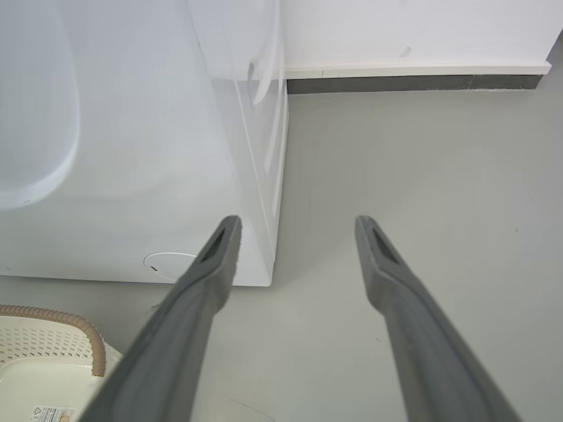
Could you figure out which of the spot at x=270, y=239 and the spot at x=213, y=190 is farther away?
spot at x=270, y=239
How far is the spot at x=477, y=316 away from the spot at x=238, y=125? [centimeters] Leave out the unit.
43.2
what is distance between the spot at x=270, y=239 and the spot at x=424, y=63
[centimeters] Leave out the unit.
63.4
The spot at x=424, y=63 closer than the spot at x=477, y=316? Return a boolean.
false
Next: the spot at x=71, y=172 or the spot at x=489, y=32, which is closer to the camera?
spot at x=71, y=172
